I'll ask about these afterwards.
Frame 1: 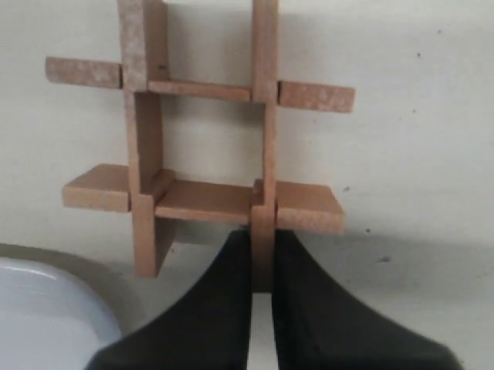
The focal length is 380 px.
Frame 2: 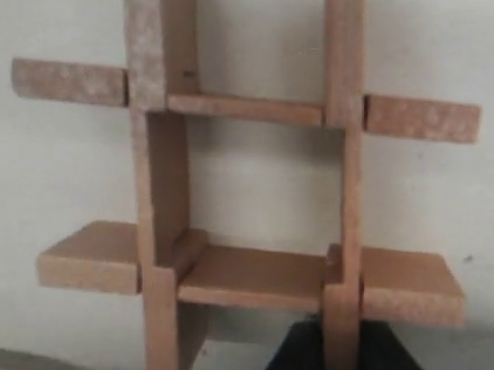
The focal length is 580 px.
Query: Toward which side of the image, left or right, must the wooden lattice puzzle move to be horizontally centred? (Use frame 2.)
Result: right
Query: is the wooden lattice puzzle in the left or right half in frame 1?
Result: left
